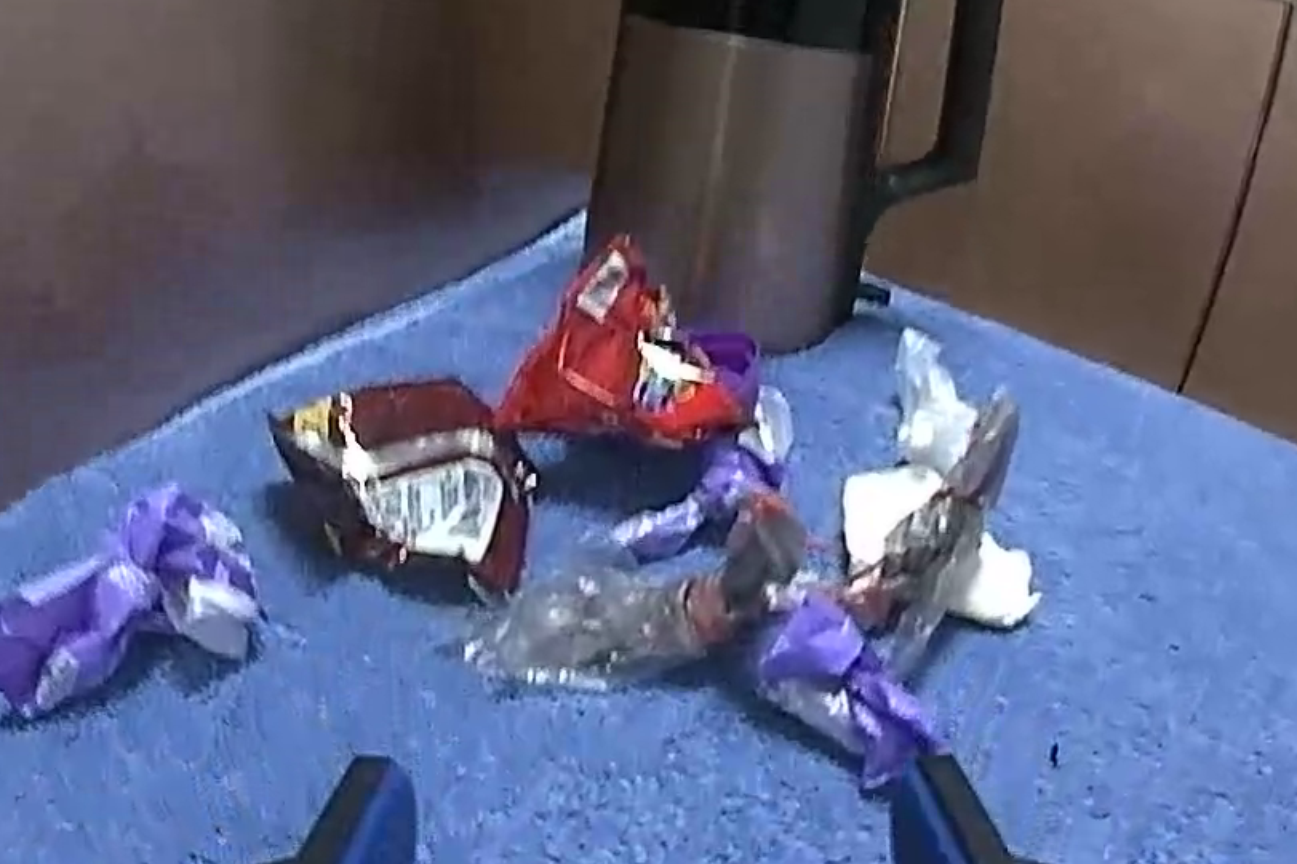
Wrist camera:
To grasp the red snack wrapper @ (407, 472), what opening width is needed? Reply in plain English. The real-world width of the red snack wrapper @ (407, 472) is close to 0.094 meters.
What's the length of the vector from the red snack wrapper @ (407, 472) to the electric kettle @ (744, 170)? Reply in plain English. The straight-line distance between the red snack wrapper @ (407, 472) and the electric kettle @ (744, 170) is 0.225 meters.
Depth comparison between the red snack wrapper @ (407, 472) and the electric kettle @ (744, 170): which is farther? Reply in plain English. Seen from the camera, of the red snack wrapper @ (407, 472) and the electric kettle @ (744, 170) the further one is the electric kettle.
